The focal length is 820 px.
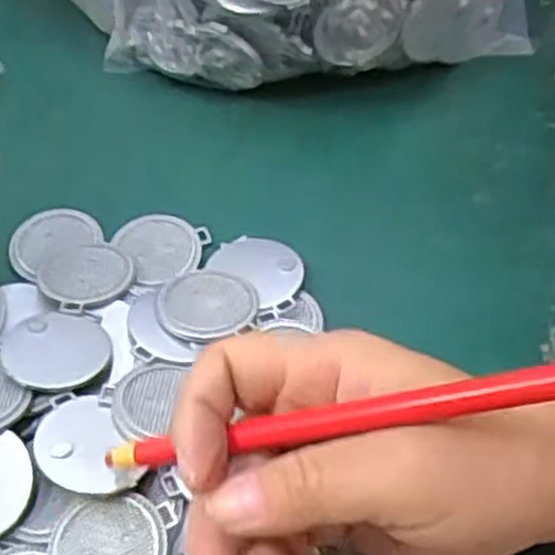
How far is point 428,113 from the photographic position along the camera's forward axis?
404mm

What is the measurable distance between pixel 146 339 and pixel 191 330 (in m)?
0.018

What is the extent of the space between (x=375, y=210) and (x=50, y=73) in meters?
0.188

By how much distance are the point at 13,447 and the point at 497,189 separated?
0.775 ft

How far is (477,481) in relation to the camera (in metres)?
0.217

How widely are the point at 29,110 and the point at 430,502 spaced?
0.297 meters

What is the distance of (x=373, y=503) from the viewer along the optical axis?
21.4cm

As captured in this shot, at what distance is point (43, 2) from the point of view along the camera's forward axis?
1.464ft

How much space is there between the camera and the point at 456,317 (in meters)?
0.346

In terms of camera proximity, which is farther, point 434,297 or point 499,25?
point 499,25

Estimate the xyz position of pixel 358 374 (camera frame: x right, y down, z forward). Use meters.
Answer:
(0.022, 0.027, 0.232)

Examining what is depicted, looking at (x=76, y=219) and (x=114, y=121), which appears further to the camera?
(x=114, y=121)

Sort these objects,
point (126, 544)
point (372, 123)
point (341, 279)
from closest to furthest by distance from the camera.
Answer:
1. point (126, 544)
2. point (341, 279)
3. point (372, 123)

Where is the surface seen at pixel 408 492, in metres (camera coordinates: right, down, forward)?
(0.033, 0.055, 0.213)

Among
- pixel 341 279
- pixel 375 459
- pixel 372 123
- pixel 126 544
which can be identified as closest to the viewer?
pixel 375 459

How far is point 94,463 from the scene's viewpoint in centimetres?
27.1

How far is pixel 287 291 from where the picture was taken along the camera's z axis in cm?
33.8

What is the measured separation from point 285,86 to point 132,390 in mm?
182

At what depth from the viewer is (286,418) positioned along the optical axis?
0.232m

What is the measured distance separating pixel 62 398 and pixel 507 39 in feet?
0.934

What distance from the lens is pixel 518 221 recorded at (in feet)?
1.213

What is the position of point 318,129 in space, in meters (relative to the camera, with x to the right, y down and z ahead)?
(0.019, -0.069, 0.393)

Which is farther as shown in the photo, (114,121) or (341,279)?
(114,121)
